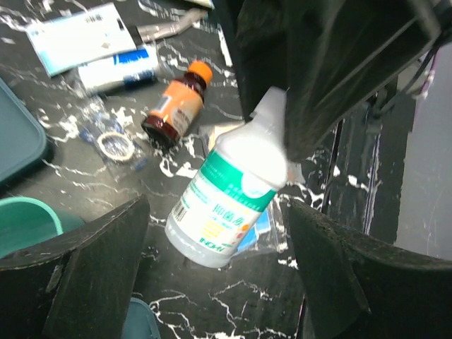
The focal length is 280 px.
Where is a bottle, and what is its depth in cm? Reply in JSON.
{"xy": [242, 173], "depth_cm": 13.5}
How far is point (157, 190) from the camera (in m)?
0.308
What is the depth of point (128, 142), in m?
0.297
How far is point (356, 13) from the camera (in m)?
0.101
